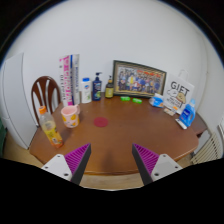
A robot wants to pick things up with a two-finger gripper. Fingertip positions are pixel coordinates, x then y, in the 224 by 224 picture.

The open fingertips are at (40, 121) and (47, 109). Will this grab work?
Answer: Yes

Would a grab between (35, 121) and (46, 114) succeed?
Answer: No

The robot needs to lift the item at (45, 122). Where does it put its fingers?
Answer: [[38, 118], [49, 111]]

